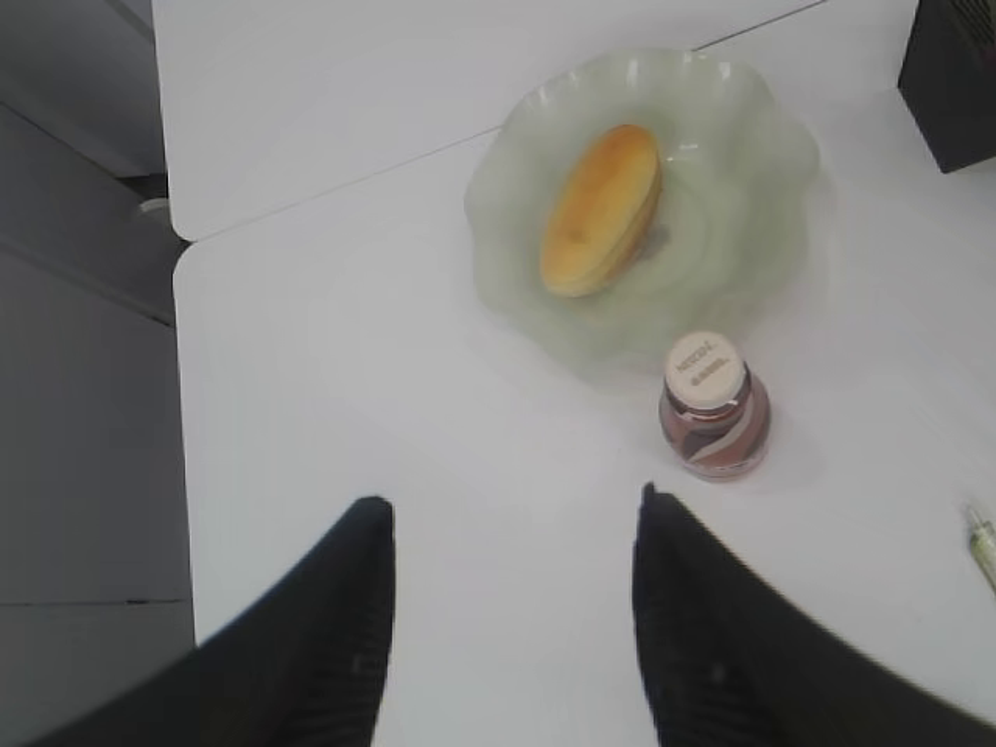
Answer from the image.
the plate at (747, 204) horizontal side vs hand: right
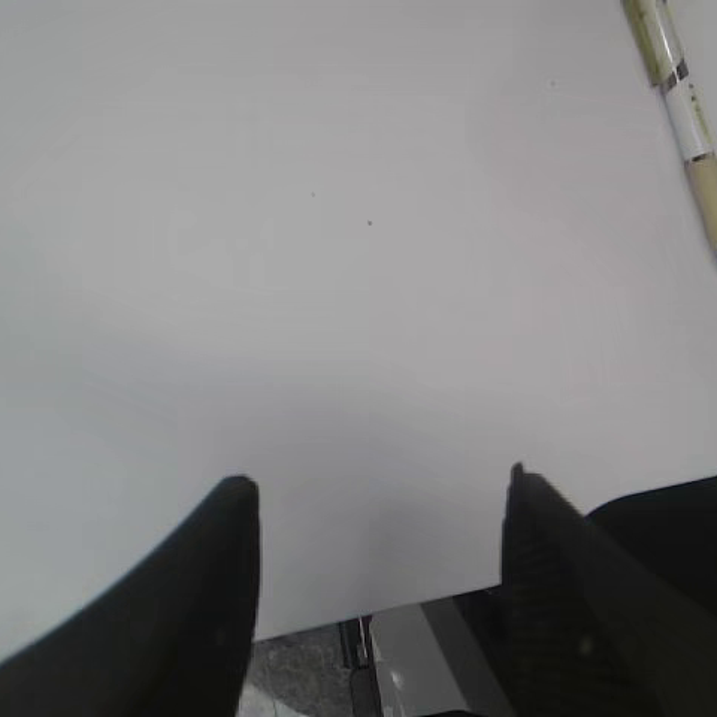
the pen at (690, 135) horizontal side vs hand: right
